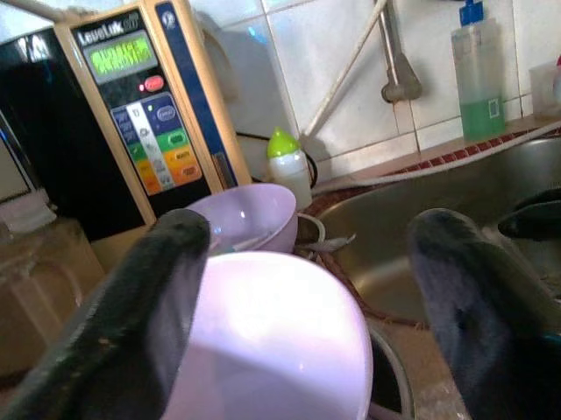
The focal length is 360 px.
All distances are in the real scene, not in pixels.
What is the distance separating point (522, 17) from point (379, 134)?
0.969ft

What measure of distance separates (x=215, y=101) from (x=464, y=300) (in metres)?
0.371

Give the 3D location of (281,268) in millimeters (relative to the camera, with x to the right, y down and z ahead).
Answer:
(-1, 33, 201)

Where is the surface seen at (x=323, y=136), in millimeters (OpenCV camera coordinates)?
(67, -121, 579)

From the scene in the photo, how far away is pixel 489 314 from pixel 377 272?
45.3 cm

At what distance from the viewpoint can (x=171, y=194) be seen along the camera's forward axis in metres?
0.411

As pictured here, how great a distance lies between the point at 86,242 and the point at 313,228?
23.3 centimetres

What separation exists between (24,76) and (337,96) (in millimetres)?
411

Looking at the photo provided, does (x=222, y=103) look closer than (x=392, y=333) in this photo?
No

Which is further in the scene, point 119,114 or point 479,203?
point 479,203

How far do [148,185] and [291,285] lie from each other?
271mm

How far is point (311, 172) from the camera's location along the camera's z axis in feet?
1.875

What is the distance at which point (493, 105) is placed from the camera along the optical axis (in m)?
0.539

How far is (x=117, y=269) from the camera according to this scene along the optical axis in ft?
0.228

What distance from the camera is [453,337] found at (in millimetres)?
78

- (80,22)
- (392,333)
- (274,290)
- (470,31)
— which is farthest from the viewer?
(470,31)

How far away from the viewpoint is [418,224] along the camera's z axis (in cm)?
9.8

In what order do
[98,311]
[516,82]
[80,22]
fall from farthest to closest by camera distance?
[516,82] > [80,22] > [98,311]

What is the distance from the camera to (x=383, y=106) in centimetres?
57.8

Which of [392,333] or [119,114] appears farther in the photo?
[119,114]

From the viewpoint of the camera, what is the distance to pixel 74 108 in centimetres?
37.7

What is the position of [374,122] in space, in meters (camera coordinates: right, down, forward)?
(0.152, -0.146, 0.583)

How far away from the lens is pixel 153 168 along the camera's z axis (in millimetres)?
401
